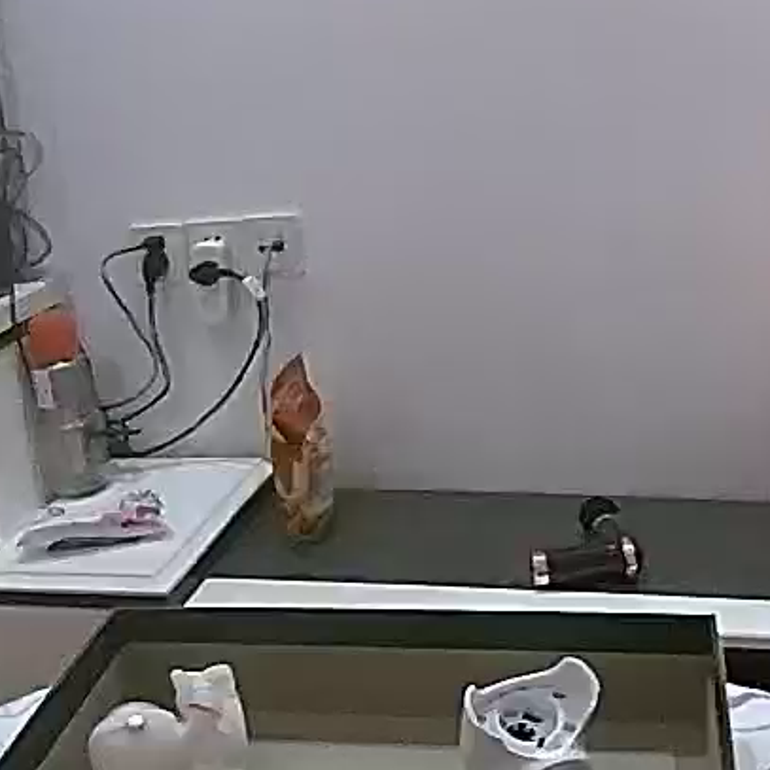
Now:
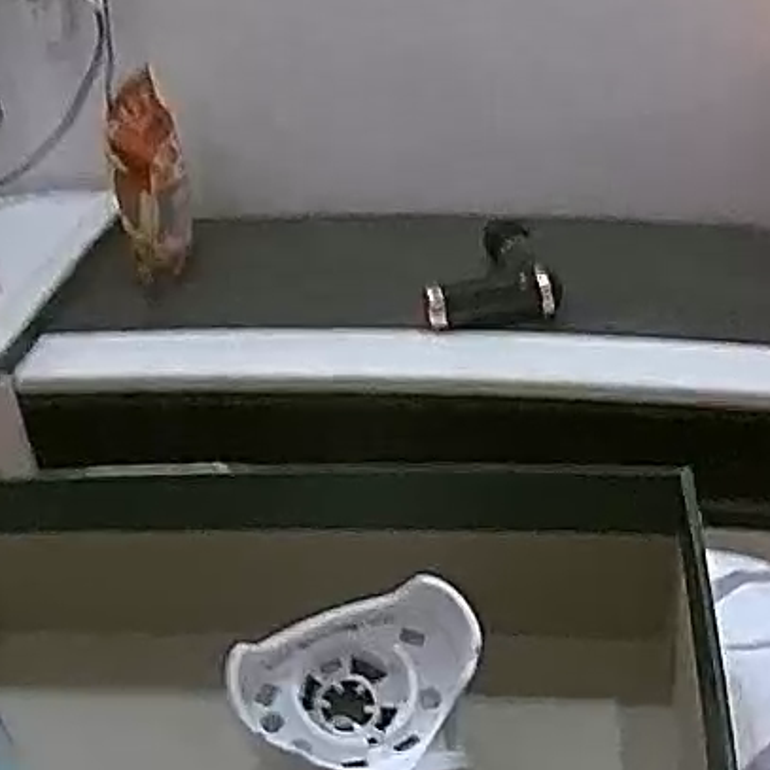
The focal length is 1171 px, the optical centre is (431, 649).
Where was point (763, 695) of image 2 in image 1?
[761, 750]
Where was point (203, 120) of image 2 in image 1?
[344, 404]
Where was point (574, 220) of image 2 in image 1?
[655, 499]
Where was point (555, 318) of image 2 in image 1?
[637, 579]
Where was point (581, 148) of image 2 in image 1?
[661, 437]
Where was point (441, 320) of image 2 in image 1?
[544, 580]
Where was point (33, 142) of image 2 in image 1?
[194, 413]
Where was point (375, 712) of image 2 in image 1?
[537, 737]
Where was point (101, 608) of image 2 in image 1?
[359, 696]
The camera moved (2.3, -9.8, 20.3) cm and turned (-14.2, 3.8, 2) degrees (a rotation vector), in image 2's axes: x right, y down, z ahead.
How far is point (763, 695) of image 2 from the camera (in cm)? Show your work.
In image 1: (761, 750)
Lens distortion: too large to triangulate
Depth by eye ≈ 30.2 cm
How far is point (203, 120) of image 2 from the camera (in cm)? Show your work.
In image 1: (344, 404)
Lens distortion: too large to triangulate
Depth by eye ≈ 123.0 cm
